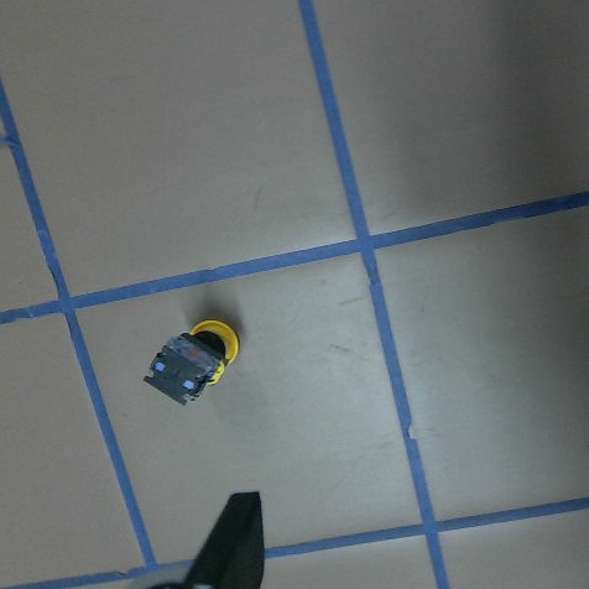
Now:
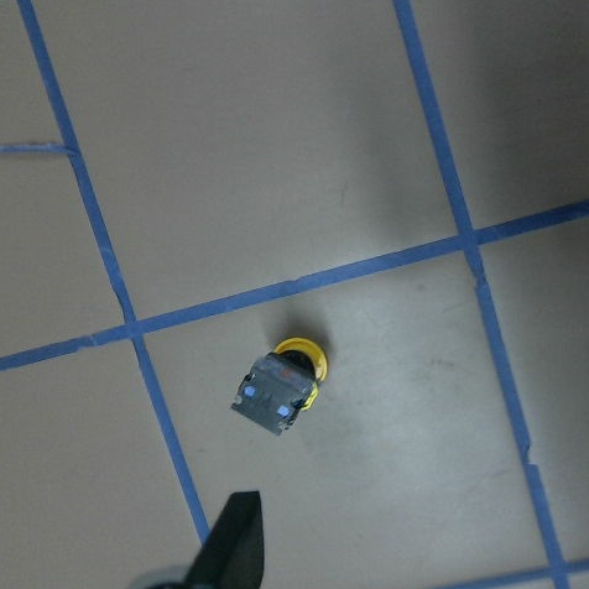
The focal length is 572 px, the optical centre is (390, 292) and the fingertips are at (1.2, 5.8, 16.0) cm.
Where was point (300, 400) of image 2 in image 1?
[205, 376]
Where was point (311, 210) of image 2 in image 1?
[228, 209]
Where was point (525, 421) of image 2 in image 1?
[407, 401]
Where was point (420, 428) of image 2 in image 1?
[318, 404]
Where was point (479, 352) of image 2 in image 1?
[371, 340]
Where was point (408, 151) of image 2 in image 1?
[316, 163]
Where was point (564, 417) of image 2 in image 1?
[441, 400]
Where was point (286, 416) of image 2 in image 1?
[191, 389]
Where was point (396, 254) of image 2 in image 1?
[302, 252]
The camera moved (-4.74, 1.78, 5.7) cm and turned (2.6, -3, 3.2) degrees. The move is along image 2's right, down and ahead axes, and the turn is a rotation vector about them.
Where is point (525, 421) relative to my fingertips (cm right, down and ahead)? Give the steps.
Match in image 1: (407, 401)
Lens distortion: small
Corrected for the turn = (407, 401) rotated by (-2.6, 3, -3.2) degrees = (444, 427)
Parallax in x = 444 - 525 = -81 px
Pixels from centre = 444 - 390 = 54 px
Depth = (focal length · move right - pixels from centre · move ahead) / parallax = (572 · (-4.74) - 54 · 5.7) / (-81) = (-2711.28 - 307.8) / (-81) = -3019.08 / (-81) = 37.3 cm
Right of the camera = (x - centre x) · depth / focal length = (525 - 390) · 37.3 / 572 = 8.8 cm
Down from the camera = (y - centre y) · depth / focal length = (421 - 292) · 37.3 / 572 = 8.4 cm
Offset = (right, down, depth) - fingertips = (8.8, 8.4, 37.3) - (1.2, 5.8, 16.0) = (7.6, 2.6, 21.3) cm
Would closing now pinch that exact spot? no
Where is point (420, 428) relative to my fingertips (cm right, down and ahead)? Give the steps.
Match in image 1: (318, 404)
Lens distortion: small
Corrected for the turn = (318, 404) rotated by (-2.6, 3, -3.2) degrees = (355, 434)
Parallax in x = 355 - 420 = -65 px
Pixels from centre = 355 - 390 = -35 px
Depth = (focal length · move right - pixels from centre · move ahead) / parallax = (572 · (-4.74) - (-35) · 5.7) / (-65) = (-2711.28 - (-199.5)) / (-65) = -2511.78 / (-65) = 38.6 cm
Right of the camera = (x - centre x) · depth / focal length = (420 - 390) · 38.6 / 572 = 2.0 cm
Down from the camera = (y - centre y) · depth / focal length = (428 - 292) · 38.6 / 572 = 9.2 cm
Offset = (right, down, depth) - fingertips = (2.0, 9.2, 38.6) - (1.2, 5.8, 16.0) = (0.8, 3.4, 22.6) cm
Would closing now pinch that exact spot? no
